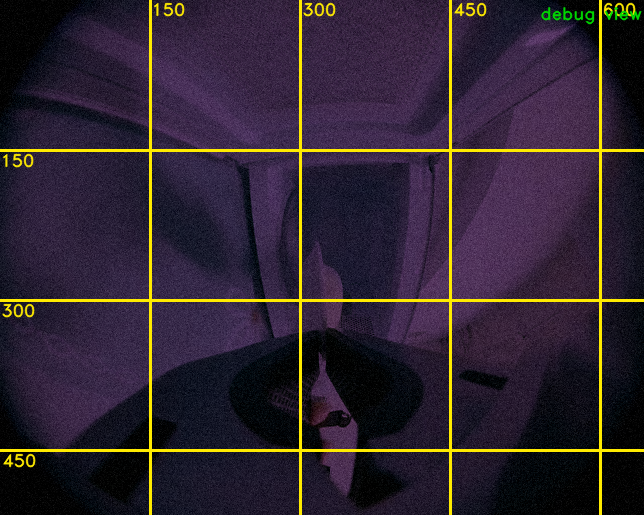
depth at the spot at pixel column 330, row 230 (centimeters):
43.8
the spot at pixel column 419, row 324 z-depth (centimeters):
145.2
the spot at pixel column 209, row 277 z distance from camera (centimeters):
14.6
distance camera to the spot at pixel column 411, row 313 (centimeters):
20.7
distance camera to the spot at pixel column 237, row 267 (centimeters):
19.6
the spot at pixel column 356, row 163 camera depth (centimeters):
16.7
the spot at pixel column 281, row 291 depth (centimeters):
23.0
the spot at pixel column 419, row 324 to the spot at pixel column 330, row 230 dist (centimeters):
169.0
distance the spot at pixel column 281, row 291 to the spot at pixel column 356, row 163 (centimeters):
20.9
